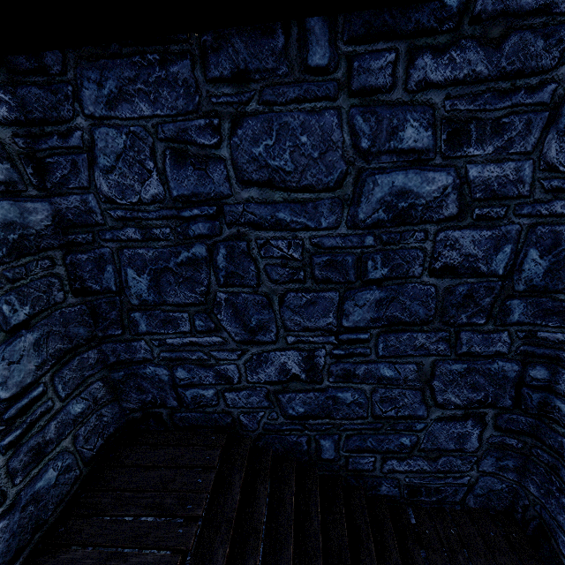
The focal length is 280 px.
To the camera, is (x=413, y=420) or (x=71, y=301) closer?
(x=71, y=301)

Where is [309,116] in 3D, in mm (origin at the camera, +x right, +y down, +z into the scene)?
(268, -1646, 2809)

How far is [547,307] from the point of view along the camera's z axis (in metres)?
3.27

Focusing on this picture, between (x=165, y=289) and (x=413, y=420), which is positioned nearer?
(x=165, y=289)

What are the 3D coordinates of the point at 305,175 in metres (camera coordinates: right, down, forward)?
(0.25, -1.14, 3.00)

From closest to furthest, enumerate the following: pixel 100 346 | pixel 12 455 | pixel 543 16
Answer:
pixel 543 16, pixel 12 455, pixel 100 346

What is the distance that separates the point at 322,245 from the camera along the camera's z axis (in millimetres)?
3246

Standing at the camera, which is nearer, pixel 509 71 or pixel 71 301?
pixel 509 71

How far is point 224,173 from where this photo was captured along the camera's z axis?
120 inches

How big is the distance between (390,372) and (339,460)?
5.79ft

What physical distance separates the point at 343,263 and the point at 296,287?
63cm

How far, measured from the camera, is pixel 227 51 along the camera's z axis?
2672mm

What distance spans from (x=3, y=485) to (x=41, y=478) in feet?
1.36

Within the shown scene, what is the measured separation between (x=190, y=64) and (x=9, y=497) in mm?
4526

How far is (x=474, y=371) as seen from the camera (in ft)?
12.0

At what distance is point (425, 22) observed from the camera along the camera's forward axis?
98.0 inches

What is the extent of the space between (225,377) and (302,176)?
112 inches

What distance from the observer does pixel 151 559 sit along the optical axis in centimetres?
277

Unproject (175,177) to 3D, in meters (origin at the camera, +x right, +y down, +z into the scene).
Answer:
(-1.18, -1.16, 3.10)

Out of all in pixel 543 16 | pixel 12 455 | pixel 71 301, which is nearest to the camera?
pixel 543 16

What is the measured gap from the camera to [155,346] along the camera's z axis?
3.90 m

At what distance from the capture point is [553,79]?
256 centimetres

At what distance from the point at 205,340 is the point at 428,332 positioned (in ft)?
9.45
